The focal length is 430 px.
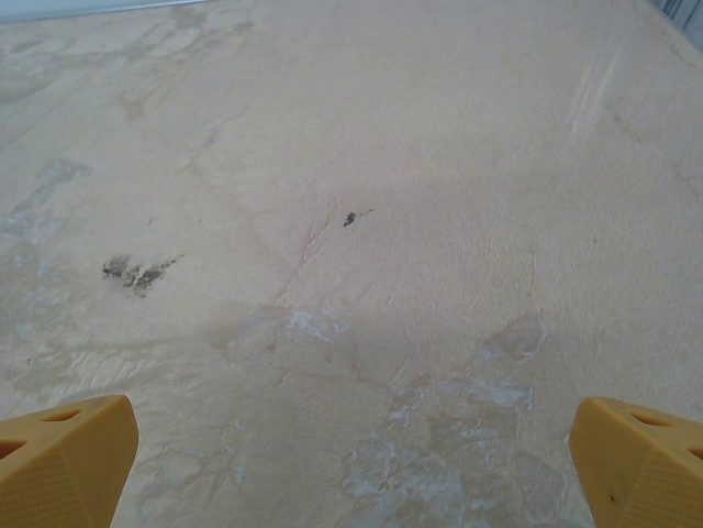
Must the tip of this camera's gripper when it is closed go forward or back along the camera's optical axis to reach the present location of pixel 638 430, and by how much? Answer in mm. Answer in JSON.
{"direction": "back", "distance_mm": 20}

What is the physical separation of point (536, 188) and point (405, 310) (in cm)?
9.0

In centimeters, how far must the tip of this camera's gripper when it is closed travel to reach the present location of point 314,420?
5.9

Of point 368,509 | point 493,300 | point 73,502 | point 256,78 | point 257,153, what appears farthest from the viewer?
point 256,78

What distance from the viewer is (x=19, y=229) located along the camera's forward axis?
8.37 inches

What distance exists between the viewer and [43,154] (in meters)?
0.246

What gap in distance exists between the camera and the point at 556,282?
17.3 cm

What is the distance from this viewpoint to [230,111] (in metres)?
0.257

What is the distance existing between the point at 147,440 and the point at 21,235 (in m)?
0.133

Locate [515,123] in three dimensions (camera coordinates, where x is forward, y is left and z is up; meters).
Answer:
(0.228, -0.088, 0.073)

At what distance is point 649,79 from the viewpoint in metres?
0.238

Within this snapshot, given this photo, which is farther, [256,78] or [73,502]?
[256,78]

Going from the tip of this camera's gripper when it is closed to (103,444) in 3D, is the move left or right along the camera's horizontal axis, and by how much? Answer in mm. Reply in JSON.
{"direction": "left", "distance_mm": 49}

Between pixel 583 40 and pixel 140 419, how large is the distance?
31.5cm

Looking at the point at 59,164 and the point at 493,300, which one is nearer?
the point at 493,300

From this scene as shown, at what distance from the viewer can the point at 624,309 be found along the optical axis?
163 mm

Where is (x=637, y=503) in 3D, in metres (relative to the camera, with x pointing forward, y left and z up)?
(0.074, -0.050, -0.041)

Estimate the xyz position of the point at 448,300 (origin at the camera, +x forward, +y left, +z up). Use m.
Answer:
(0.172, -0.040, -0.016)

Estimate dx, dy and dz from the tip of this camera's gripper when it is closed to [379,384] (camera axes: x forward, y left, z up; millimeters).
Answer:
(60, -10, -10)

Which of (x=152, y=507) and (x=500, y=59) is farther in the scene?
(x=500, y=59)

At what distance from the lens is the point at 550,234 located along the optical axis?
0.608ft

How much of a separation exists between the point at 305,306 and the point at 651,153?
0.179 meters

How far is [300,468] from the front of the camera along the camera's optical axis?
0.140 metres

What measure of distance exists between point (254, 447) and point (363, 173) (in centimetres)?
13.5

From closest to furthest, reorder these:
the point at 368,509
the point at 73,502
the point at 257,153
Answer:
the point at 73,502
the point at 368,509
the point at 257,153

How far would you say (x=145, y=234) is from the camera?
0.204m

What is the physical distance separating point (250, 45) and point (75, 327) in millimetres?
223
